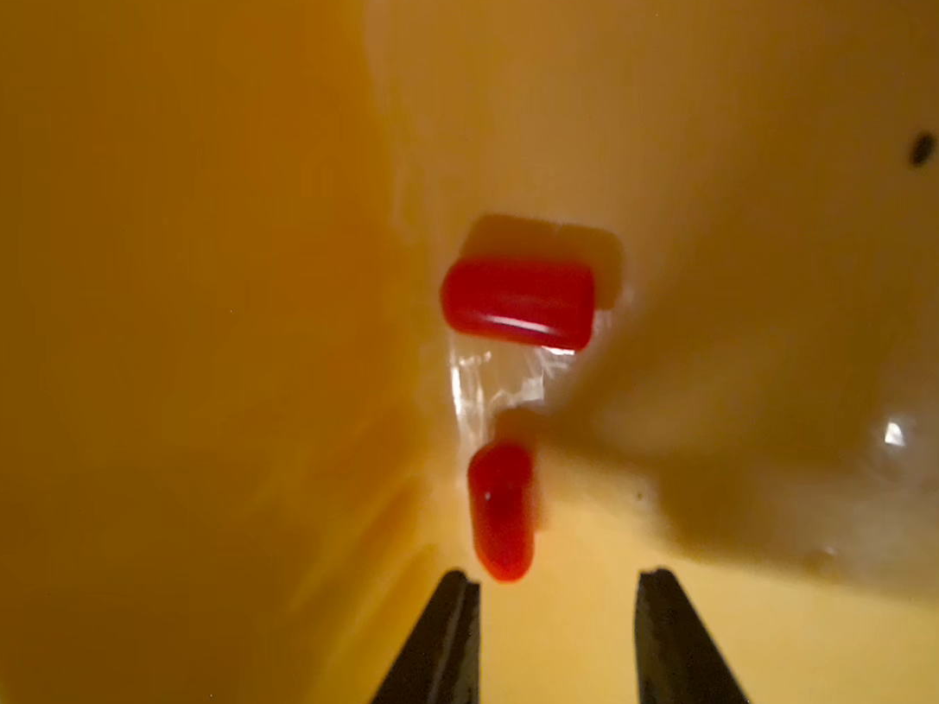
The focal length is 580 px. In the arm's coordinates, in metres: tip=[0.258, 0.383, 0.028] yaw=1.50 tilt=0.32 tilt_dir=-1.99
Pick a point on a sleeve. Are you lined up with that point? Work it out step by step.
Sleeve: pixel (504, 509)
Where the gripper would land: (574, 527)
Gap right in the picture ≈ -0.012 m
Gap up in the picture ≈ 0.007 m
Picture right, in the arm's axes = (cos(yaw), sin(yaw)) = (cos(1.50), sin(1.50)) = (0.071, 0.997)
Picture up, in the arm's axes = (-sin(yaw), cos(yaw)) = (-0.997, 0.071)
Move = gap right · picture right + gap up · picture up = -0.012 · (0.071, 0.997) + 0.007 · (-0.997, 0.071) = (-0.008, -0.011) m
New position = tip + move = (0.258, 0.383) + (-0.008, -0.011) = (0.250, 0.372) m
Length of the move = √((-0.008)² + (-0.011)²) = 0.014 m
Lined up (within 0.02 m)? 0.014 < 0.02, so yes
